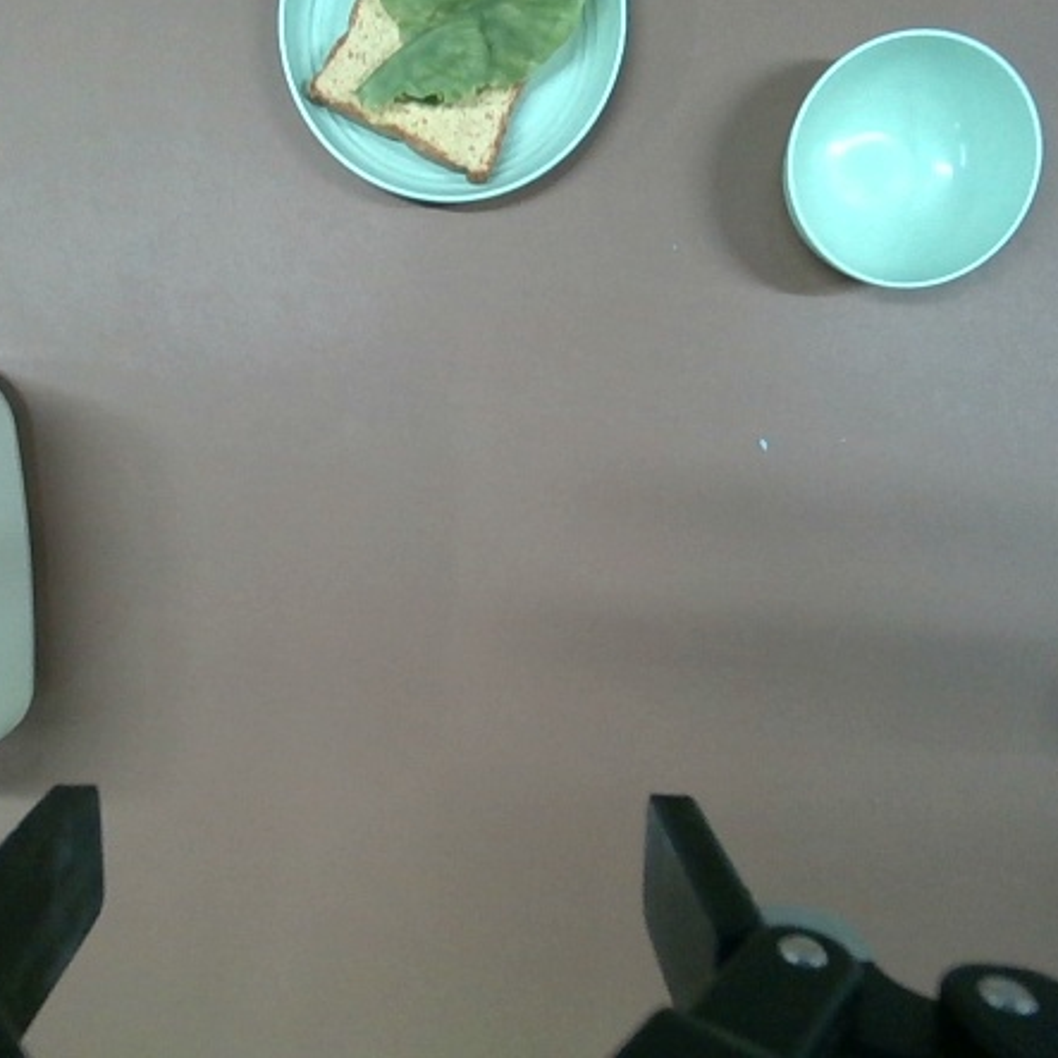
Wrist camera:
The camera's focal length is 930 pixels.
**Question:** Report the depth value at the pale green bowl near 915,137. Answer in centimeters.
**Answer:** 53.1 centimeters.

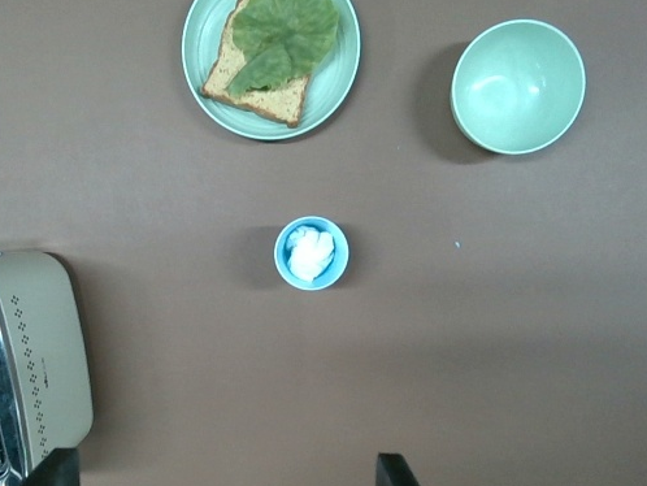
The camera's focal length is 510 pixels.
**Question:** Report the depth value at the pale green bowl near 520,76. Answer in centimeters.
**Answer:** 55.3 centimeters.

